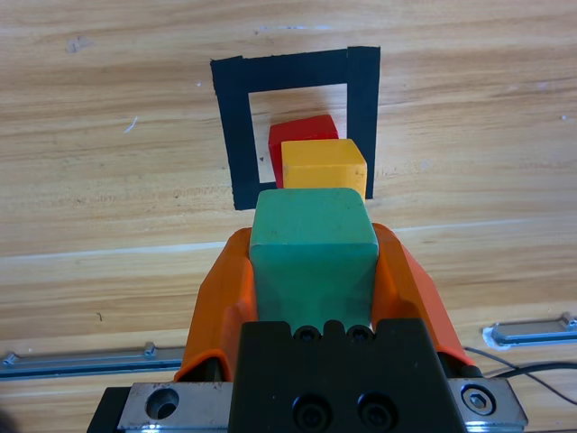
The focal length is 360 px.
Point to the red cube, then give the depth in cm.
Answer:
[297, 133], 21.3 cm

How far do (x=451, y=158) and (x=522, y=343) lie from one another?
7.94 inches

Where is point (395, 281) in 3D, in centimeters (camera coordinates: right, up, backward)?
(3.1, -1.8, -10.3)

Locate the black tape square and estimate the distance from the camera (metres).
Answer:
(233,135), 0.237 metres

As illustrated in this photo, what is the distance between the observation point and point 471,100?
22.8 centimetres

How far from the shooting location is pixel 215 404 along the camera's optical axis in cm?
7.3

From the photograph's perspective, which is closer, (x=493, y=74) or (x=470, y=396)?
(x=470, y=396)

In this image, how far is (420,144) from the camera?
9.53 inches

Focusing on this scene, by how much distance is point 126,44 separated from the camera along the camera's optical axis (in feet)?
0.682

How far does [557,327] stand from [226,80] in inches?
14.01

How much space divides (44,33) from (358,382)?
9.83 inches

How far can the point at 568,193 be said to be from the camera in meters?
0.263

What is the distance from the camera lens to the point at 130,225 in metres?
0.270

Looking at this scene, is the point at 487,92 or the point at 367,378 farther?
the point at 487,92

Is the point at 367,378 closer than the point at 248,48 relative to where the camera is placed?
Yes

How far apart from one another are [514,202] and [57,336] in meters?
0.409

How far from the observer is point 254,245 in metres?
0.113

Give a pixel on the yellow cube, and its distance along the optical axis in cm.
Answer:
(323, 166), 15.9 cm

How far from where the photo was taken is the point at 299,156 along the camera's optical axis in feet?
0.550

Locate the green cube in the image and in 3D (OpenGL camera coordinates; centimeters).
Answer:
(312,254), at (0.8, -1.1, -11.3)

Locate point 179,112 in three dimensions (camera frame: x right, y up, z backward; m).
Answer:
(-0.070, 0.069, -0.228)
